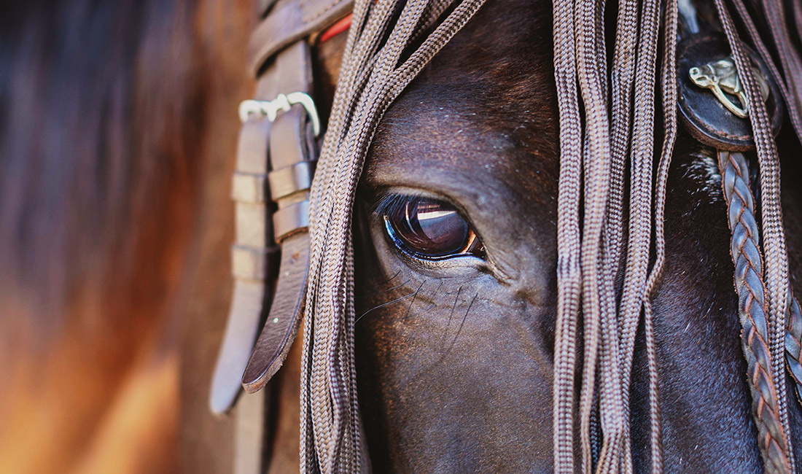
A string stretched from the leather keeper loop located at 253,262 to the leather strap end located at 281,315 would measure 0.044 meters.
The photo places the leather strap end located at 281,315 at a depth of 0.310 meters.
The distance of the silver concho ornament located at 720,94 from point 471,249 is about 0.114 meters.
